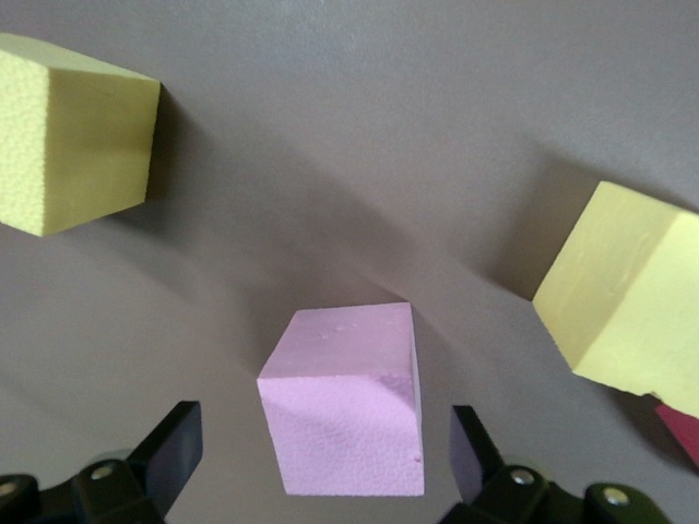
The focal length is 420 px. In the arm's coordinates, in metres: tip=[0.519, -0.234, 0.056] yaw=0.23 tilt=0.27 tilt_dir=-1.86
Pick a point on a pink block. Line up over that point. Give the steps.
Pink block: pixel (683, 425)
Spot straight below the gripper: (326, 426)
Gap right in the picture ≈ 0.160 m
Gap up in the picture ≈ -0.025 m
Picture right, in the arm's axes = (cos(yaw), sin(yaw)) = (cos(0.23), sin(0.23)) = (0.974, 0.228)
Picture up, in the arm's axes = (-sin(yaw), cos(yaw)) = (-0.228, 0.974)
Move = gap right × picture right + gap up × picture up = 0.160 × (0.974, 0.228) + (-0.025) × (-0.228, 0.974) = (0.162, 0.012) m
Target = tip + move = (0.519, -0.234) + (0.162, 0.012) = (0.681, -0.222) m
Length of the move = √(0.162² + 0.012²) = 0.162 m
Lined up to begin with (within 0.02 m)? 0.162 ≥ 0.02, so no
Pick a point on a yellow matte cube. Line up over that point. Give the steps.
Yellow matte cube: pixel (617, 295)
Spot straight below the gripper: (326, 426)
Gap right in the picture ≈ 0.101 m
Gap up in the picture ≈ 0.055 m
Picture right, in the arm's axes = (cos(yaw), sin(yaw)) = (cos(0.23), sin(0.23)) = (0.974, 0.228)
Picture up, in the arm's axes = (-sin(yaw), cos(yaw)) = (-0.228, 0.974)
Move = gap right × picture right + gap up × picture up = 0.101 × (0.974, 0.228) + 0.055 × (-0.228, 0.974) = (0.086, 0.077) m
Target = tip + move = (0.519, -0.234) + (0.086, 0.077) = (0.605, -0.157) m
Length of the move = √(0.086² + 0.077²) = 0.115 m
Lined up to begin with (within 0.02 m)? 0.115 ≥ 0.02, so no
